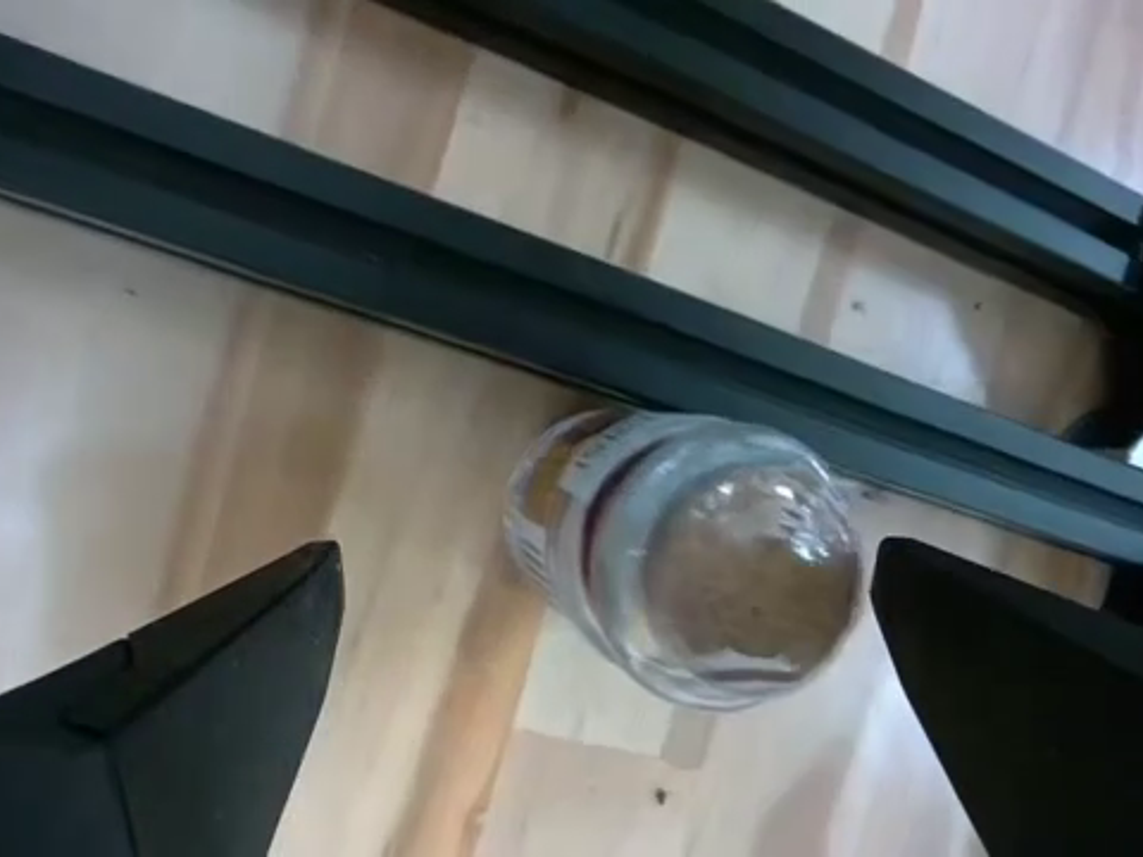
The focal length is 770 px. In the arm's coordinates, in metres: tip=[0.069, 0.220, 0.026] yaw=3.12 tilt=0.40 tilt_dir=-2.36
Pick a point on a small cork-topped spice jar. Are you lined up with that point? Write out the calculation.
Small cork-topped spice jar: at (679, 527)
Spot straight below the gripper: (611, 570)
Error right in the image: about 0.004 m
Error up in the image: about 0.008 m
Image right, in the arm's axes = (cos(yaw), sin(yaw)) = (cos(3.12), sin(3.12)) = (-1.000, 0.022)
Image up, in the arm's axes = (-sin(yaw), cos(yaw)) = (-0.022, -1.000)
Move = error right * image right + error up * image up = 0.004 * (-1.000, 0.022) + 0.008 * (-0.022, -1.000) = (-0.004, -0.008) m
New position = tip + move = (0.069, 0.220) + (-0.004, -0.008) = (0.065, 0.212) m
Distance to move = sqrt((-0.004)^2 + (-0.008)^2) = 0.009 m
Lined up (within 0.02 m)? 0.009 < 0.02, so yes
